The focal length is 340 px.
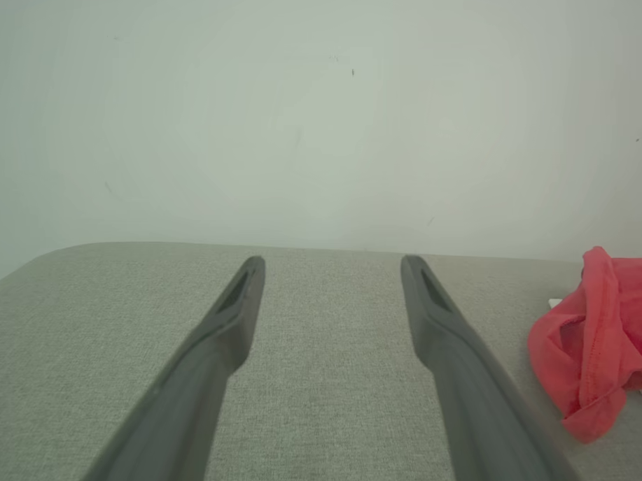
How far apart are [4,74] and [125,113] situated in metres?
0.19

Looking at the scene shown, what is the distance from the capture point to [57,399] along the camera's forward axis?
229 mm

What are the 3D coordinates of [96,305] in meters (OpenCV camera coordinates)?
(-0.213, 0.062, 0.324)

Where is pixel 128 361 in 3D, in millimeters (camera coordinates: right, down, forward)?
(-147, 93, 262)

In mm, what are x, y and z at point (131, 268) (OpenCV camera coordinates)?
(-216, 32, 390)

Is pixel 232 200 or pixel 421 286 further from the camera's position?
pixel 232 200

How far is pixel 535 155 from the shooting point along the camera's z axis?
603 mm

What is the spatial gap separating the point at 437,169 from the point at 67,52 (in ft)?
2.02

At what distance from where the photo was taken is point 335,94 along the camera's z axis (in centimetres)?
54.2

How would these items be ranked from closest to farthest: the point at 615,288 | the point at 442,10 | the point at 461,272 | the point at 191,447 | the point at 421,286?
the point at 191,447 → the point at 421,286 → the point at 615,288 → the point at 461,272 → the point at 442,10

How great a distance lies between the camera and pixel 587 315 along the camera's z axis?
9.52 inches

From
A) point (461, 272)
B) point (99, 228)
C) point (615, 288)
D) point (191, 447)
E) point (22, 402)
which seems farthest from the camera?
point (99, 228)

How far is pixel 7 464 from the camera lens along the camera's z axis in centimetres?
19.0

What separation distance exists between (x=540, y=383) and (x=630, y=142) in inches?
23.87

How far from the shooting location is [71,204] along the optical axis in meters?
0.58

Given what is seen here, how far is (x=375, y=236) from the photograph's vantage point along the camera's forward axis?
644mm

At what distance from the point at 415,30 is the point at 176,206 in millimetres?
486

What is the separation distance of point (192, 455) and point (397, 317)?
282mm

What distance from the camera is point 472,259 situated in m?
0.49

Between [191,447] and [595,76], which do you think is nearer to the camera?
[191,447]

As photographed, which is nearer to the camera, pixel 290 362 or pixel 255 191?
pixel 290 362

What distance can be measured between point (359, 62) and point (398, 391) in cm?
47.9

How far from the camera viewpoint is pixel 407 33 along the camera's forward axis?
51.5 centimetres
